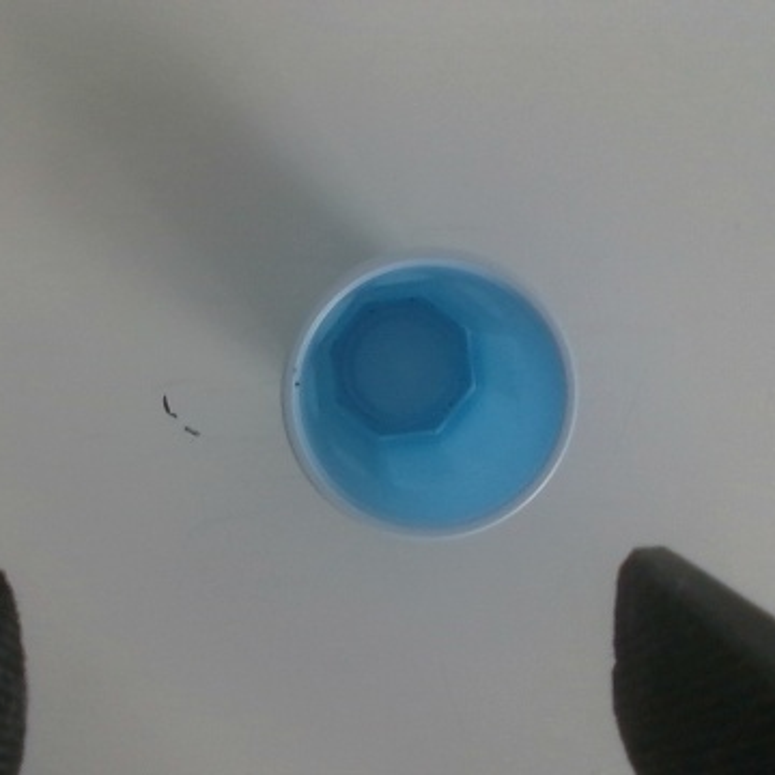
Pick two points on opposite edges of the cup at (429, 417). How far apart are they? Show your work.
Real span ≈ 7.4 cm
Opposite edges: (429, 255), (429, 534)
Span in the image = 534 − 255 = 279 px
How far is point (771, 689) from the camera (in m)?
0.085
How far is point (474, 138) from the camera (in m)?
0.310
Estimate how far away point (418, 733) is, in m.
0.321
